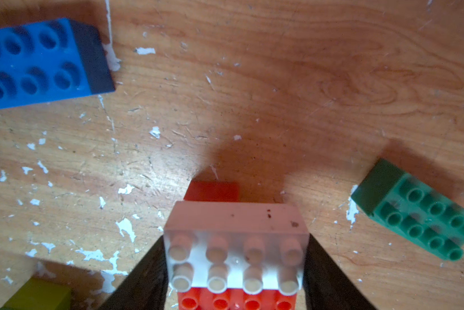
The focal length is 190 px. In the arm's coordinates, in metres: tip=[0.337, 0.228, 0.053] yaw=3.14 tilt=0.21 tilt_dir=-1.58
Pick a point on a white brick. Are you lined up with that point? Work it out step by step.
White brick: at (232, 220)
Where the gripper would land: (238, 245)
Offset right in the picture ≈ -0.002 m
Offset up in the picture ≈ 0.021 m
Picture right, in the arm's axes = (cos(yaw), sin(yaw)) = (cos(3.14), sin(3.14)) = (-1.000, 0.002)
Picture up, in the arm's axes = (-sin(yaw), cos(yaw)) = (-0.002, -1.000)
Move = offset right × picture right + offset up × picture up = -0.002 × (-1.000, 0.002) + 0.021 × (-0.002, -1.000) = (0.002, -0.021) m
New position = tip + move = (0.337, 0.228) + (0.002, -0.021) = (0.339, 0.207) m
Distance to move = √(0.002² + (-0.021)²) = 0.021 m
Lined up (within 0.02 m)? 0.021 ≥ 0.02, so no
